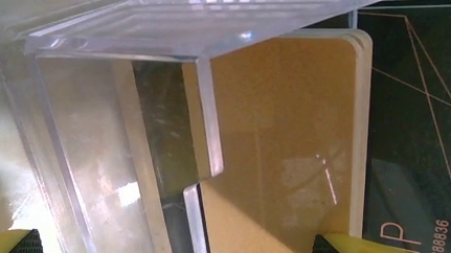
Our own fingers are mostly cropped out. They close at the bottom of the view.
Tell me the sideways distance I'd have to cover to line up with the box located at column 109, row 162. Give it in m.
Left: 0.019 m.
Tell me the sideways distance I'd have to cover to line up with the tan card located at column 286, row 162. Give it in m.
Right: 0.023 m.
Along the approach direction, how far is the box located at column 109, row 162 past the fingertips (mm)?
~26 mm.
